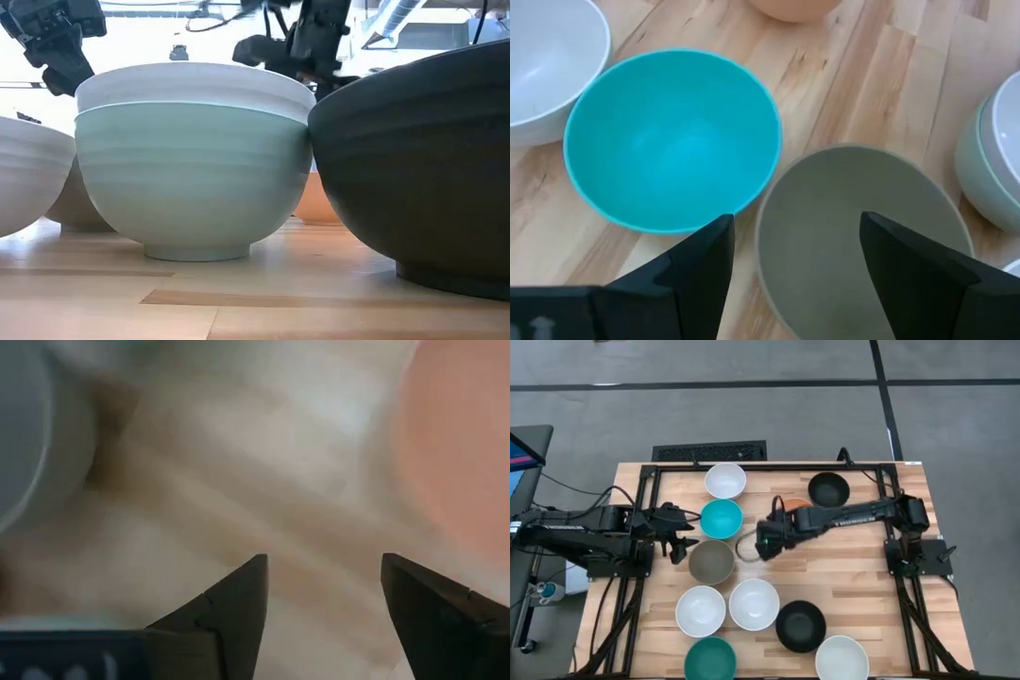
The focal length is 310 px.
- Is the gripper going to be short of the orange bowl at (x=507, y=453) even after moving 5 cm in the direction it points? (yes/no)
- Yes
- Which way should the end effector shift to line up with the orange bowl at (x=507, y=453), left or right?
- Right
- Where is the orange bowl at (x=507, y=453) vertically relative to where my hand is pointing, in the wrist camera image? Roughly is fine.
- Up: 2 cm
